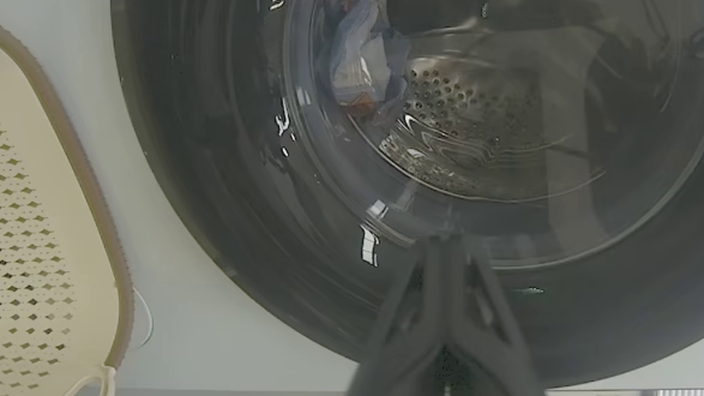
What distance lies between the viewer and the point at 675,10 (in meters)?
0.34

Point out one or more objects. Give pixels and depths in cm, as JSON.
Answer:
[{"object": "shut door", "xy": [199, 27], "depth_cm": 39.4}]

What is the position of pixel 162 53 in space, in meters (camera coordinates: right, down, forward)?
(-0.120, -0.094, 0.403)

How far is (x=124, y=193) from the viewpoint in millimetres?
518

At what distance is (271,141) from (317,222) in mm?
70

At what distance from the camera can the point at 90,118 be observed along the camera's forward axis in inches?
19.26

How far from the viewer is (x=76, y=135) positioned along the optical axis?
0.50 m

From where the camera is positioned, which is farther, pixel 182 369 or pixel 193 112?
pixel 182 369

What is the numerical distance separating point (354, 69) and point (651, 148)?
0.22 meters

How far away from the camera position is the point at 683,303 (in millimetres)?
389

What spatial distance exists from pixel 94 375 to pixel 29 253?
11.9cm

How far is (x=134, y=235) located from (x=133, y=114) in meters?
0.15

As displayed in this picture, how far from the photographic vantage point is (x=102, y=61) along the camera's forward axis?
18.22 inches

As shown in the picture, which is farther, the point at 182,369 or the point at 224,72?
the point at 182,369

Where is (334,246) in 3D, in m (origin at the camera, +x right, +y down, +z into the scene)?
(-0.011, 0.038, 0.459)

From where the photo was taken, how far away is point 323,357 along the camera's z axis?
21.86 inches

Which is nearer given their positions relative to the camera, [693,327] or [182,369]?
[693,327]

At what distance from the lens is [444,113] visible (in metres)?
0.43
